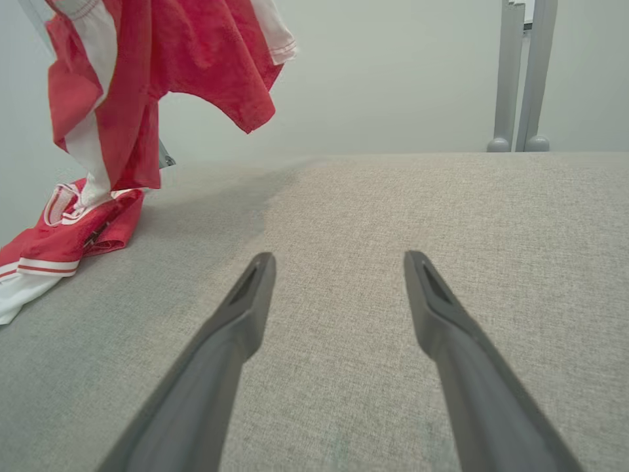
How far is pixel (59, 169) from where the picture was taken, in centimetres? 83.0
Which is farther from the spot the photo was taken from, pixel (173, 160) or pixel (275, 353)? pixel (173, 160)
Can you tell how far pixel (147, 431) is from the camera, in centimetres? 5.6
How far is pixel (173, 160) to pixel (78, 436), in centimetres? 100.1
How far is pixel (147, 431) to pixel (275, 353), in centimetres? 17.3
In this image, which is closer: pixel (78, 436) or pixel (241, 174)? pixel (78, 436)
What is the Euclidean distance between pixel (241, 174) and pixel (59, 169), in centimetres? 65.5
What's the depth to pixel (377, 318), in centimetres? 22.0
